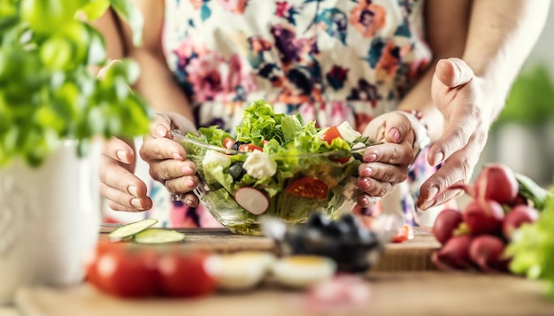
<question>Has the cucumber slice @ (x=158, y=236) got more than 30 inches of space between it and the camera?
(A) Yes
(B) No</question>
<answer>A</answer>
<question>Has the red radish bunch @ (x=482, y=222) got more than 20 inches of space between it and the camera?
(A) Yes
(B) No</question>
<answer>A</answer>
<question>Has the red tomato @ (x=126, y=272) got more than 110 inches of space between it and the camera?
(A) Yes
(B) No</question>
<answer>B</answer>
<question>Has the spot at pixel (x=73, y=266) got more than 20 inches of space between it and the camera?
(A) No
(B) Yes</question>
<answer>B</answer>
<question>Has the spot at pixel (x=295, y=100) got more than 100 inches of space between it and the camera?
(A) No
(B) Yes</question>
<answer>A</answer>
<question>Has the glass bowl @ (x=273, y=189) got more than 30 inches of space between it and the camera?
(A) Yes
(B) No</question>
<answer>A</answer>
